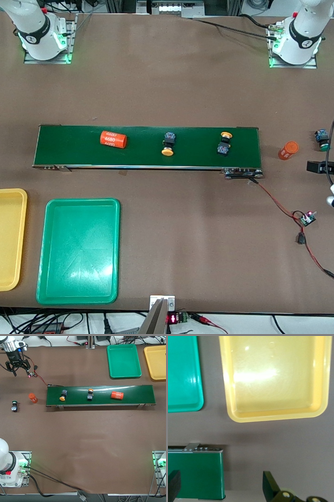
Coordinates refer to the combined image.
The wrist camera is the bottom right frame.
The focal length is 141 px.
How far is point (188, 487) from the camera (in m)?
0.415
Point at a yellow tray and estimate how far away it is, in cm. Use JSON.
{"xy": [275, 376], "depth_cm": 38.2}
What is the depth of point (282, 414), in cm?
38.6
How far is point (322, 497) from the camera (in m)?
0.452
